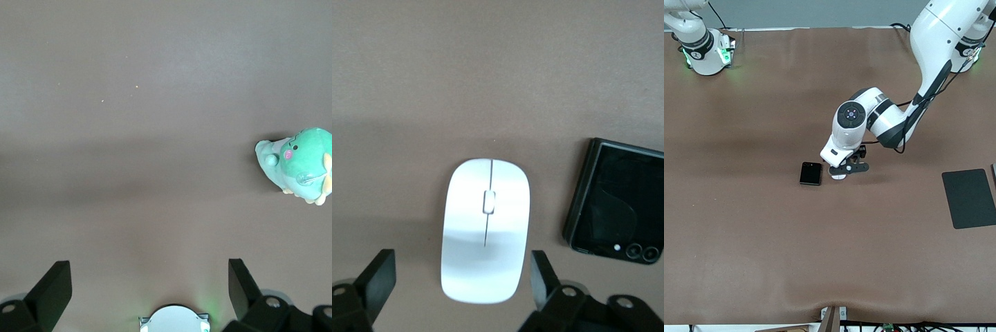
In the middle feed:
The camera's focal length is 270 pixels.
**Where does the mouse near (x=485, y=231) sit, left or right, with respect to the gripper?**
right

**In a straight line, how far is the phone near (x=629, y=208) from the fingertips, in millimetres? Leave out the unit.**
121

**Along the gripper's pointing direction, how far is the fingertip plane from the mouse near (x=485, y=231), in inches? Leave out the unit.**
0.4

